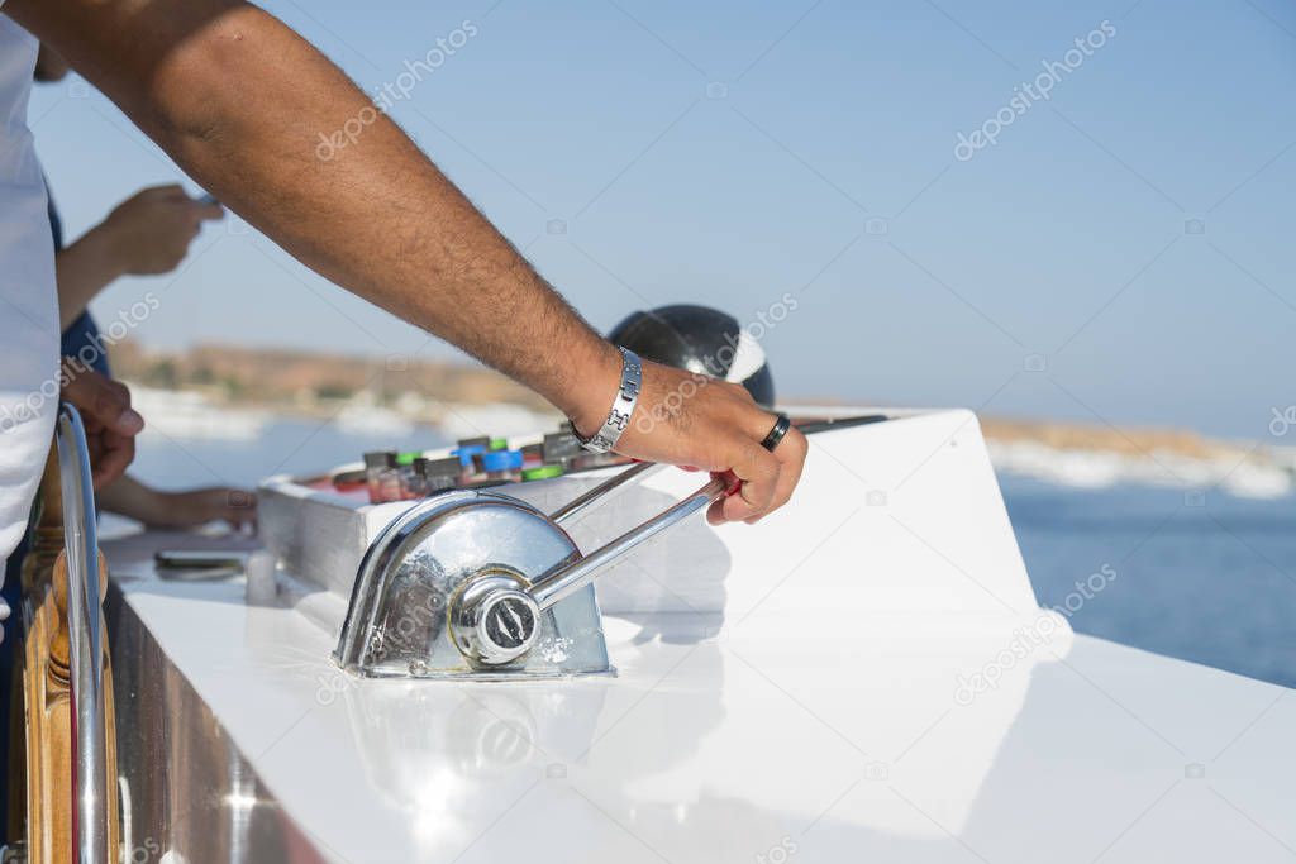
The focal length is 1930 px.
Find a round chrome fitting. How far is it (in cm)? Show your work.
Position in the image: (494, 619)
Endpoints: (485, 664), (504, 574)
Size in pixels = sqrt((504 - 485)^2 + (664 - 574)^2) = 92 px
Physical size ≈ 5.1 cm
Distance = focal length * physical size / size in pixels = 1930 * 5.1 / 92 = 107.0 cm
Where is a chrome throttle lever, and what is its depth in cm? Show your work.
Position in the image: (520, 607)
Endpoints: (461, 644), (722, 478)
Size in pixels = sqrt((722 - 461)^2 + (644 - 478)^2) = 309 px
Physical size ≈ 17.2 cm
Distance = focal length * physical size / size in pixels = 1930 * 17.2 / 309 = 107.4 cm
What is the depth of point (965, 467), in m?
1.374
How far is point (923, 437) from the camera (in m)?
1.361
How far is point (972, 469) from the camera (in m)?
1.375
